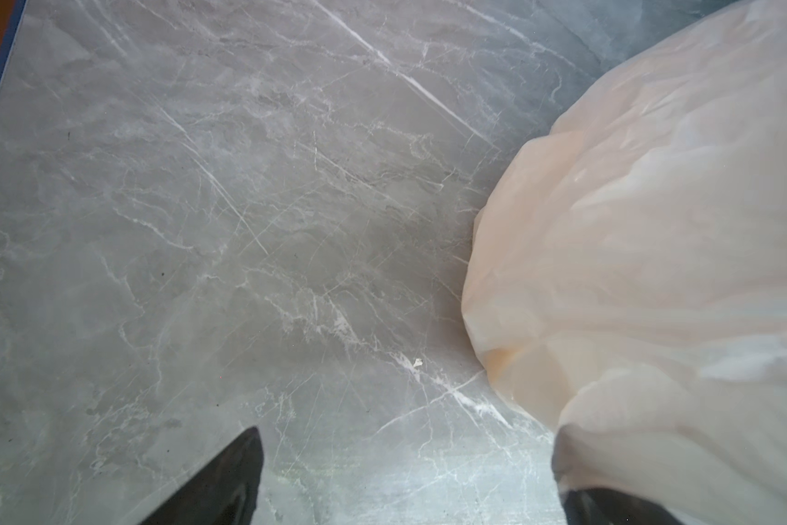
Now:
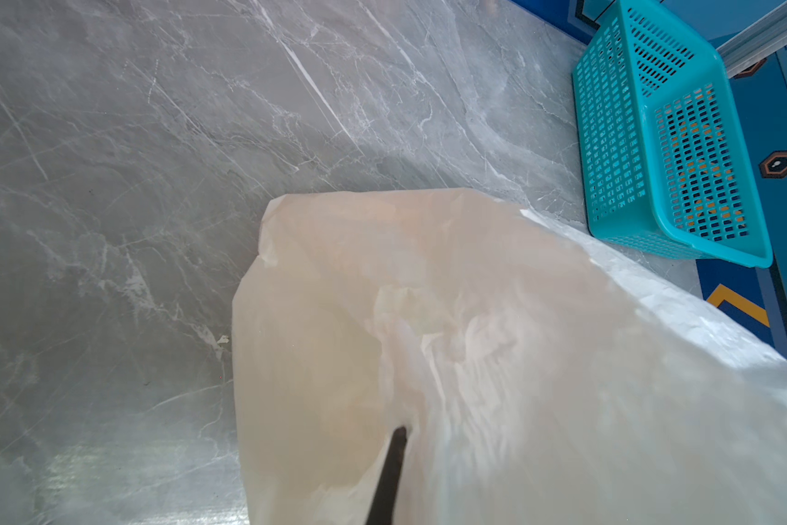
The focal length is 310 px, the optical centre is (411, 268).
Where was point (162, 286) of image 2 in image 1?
[360, 323]
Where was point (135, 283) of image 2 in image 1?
[340, 323]
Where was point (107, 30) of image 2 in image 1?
[277, 123]
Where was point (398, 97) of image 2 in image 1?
[520, 77]
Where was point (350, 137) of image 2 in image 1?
[482, 137]
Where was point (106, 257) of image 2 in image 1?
[316, 306]
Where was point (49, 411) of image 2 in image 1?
[307, 440]
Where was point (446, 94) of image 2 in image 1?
[572, 53]
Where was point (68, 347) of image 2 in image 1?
[308, 386]
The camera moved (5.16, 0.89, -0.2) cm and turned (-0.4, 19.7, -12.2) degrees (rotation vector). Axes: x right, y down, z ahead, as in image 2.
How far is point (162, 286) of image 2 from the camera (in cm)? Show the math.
In image 1: (360, 323)
Lens distortion: small
Without the rotation = (360, 323) rotated by (0.4, -19.7, 12.2) degrees = (227, 302)
Shift in x = 227 - 162 = 65 px
Pixels from centre = 227 - 411 = -184 px
Depth = (focal length * move right - pixels from centre * move ahead) / shift = (310 * 5.16 - (-184) * (-0.2)) / 65 = (1599.6 - 36.8) / 65 = 1562.8 / 65 = 24.0 cm
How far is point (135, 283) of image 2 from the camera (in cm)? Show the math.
In image 1: (340, 323)
Lens distortion: small
Without the rotation = (340, 323) rotated by (0.4, -19.7, 12.2) degrees = (201, 298)
Shift in x = 201 - 135 = 66 px
Pixels from centre = 201 - 411 = -210 px
Depth = (focal length * move right - pixels from centre * move ahead) / shift = (310 * 5.16 - (-210) * (-0.2)) / 66 = (1599.6 - 42) / 66 = 1557.6 / 66 = 23.6 cm
